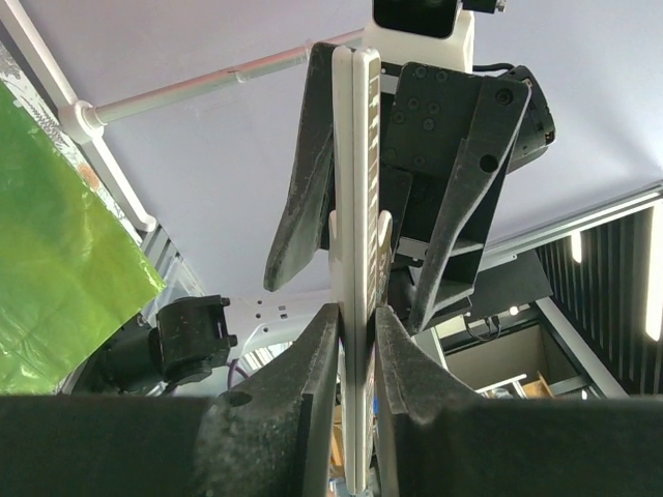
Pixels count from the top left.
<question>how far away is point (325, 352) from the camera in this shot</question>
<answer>10.0 cm</answer>
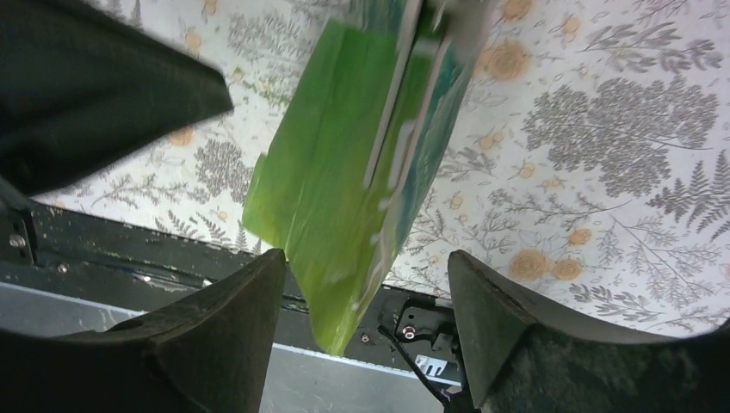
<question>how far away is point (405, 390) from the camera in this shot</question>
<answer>47.5 cm</answer>
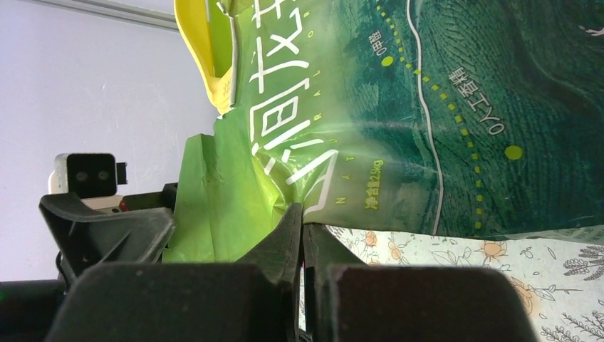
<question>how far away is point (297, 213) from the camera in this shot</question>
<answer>12.8 cm</answer>
